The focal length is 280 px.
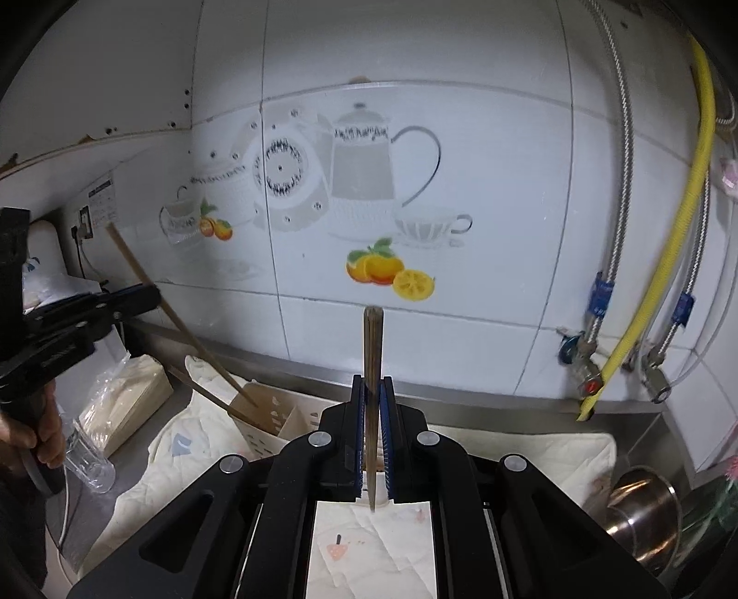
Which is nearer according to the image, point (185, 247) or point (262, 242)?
point (262, 242)

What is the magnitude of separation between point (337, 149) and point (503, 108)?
0.171 meters

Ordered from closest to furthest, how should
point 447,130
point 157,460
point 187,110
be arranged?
point 447,130
point 187,110
point 157,460

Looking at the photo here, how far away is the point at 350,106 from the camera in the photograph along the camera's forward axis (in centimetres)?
22.6

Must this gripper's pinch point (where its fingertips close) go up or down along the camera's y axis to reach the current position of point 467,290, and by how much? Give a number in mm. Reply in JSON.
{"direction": "up", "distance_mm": 61}

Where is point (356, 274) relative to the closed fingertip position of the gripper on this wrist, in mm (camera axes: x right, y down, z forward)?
(-15, -80, 189)

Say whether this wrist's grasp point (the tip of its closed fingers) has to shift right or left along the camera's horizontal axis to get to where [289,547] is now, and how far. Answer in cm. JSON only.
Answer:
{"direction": "left", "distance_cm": 1.7}

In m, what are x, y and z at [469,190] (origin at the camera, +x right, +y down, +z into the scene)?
(0.096, -0.118, 0.241)

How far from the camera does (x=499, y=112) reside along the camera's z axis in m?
0.193

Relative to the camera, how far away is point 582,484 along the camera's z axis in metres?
0.284

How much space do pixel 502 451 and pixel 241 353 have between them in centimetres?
42.8

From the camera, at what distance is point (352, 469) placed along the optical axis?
7.1 cm

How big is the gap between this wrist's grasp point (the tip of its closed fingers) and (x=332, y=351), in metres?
0.261

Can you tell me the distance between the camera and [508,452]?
33.7 centimetres

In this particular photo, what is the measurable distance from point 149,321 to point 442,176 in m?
0.635

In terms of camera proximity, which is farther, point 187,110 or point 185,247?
point 185,247

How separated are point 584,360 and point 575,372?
0.057ft

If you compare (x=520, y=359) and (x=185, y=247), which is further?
(x=185, y=247)

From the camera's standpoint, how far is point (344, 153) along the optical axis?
0.254 metres

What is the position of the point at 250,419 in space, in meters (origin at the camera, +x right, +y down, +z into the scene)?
(-0.139, 0.126, 0.297)

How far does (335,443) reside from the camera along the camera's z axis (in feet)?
0.258

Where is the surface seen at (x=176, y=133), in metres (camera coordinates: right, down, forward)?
(-0.254, -0.238, 0.254)

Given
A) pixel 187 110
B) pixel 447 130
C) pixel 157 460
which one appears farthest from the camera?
pixel 157 460

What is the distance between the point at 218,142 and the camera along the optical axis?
0.273 m

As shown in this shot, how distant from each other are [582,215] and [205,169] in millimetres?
450

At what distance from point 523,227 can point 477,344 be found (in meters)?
0.148

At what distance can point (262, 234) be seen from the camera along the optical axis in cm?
32.4
